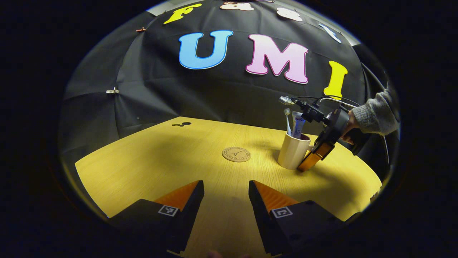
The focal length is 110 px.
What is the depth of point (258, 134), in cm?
57.1
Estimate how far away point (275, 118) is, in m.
0.628
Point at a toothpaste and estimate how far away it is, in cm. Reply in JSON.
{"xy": [299, 121], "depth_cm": 28.2}
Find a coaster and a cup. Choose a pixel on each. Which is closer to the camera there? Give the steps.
Coaster: pixel (236, 154), depth ≈ 36.2 cm
Cup: pixel (296, 146), depth ≈ 27.5 cm
Compare the depths: 27.5 < 36.2
Answer: cup
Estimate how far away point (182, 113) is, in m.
0.721
